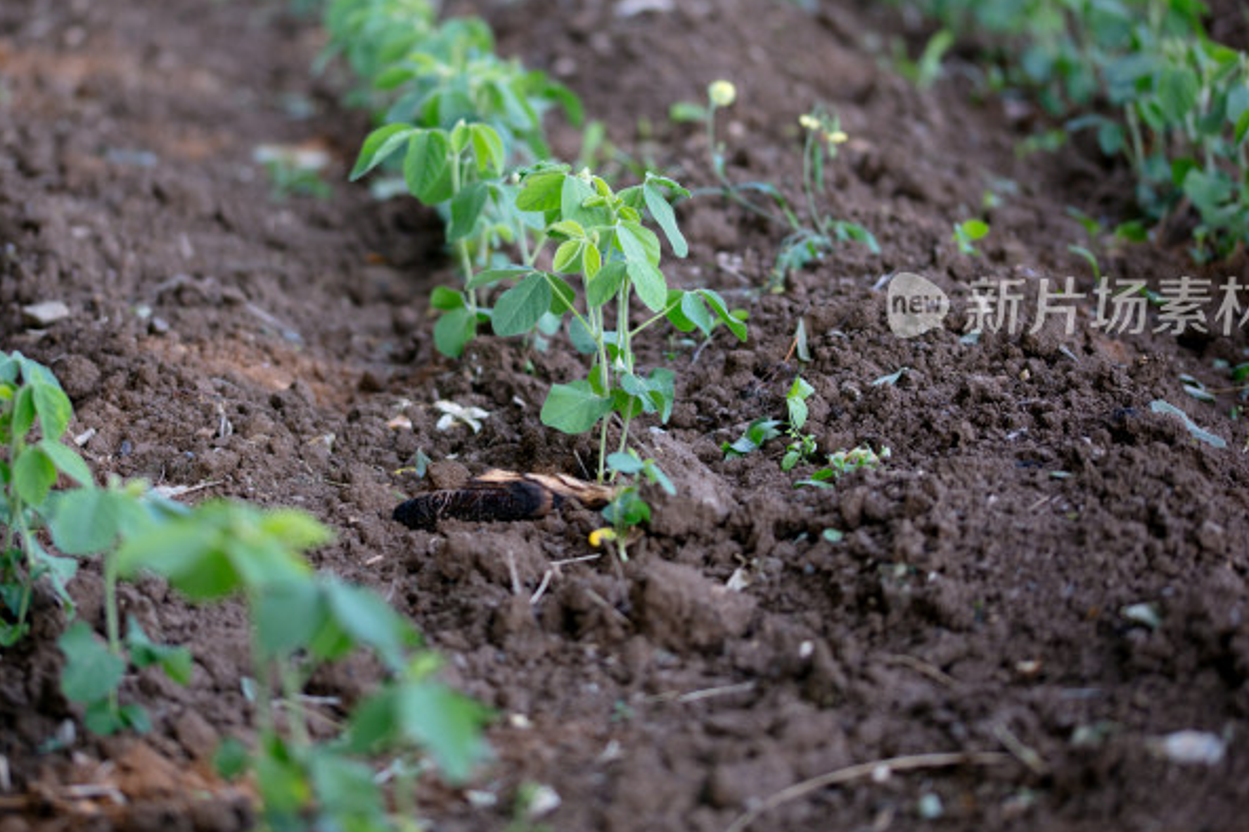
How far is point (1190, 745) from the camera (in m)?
1.756
